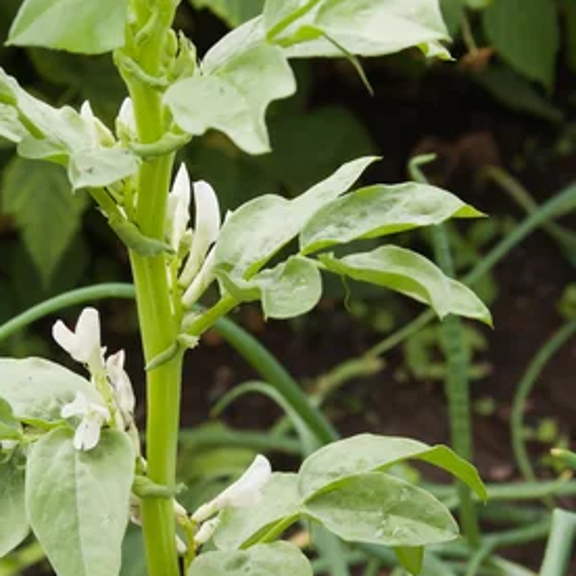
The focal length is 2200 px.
The vector from the flower cluster at leaf axil seen at (101, 378) to the surface at (364, 209) has a length of 8.5cm.
The vector from the white flower seen at (201, 230) to the surface at (145, 19) has a length of 6.9cm.
The vector from the surface at (303, 13) to the surface at (109, 1) has a length of 5.1cm.
The estimated depth of the white flower seen at (201, 230) from the camera is 59.4cm.
The surface at (303, 13) has a depth from the camera of 52.4cm.
In this image, the depth of the surface at (109, 1) is roughly 50.1cm.
The flower cluster at leaf axil seen at (101, 378) sits 59.5cm from the camera.
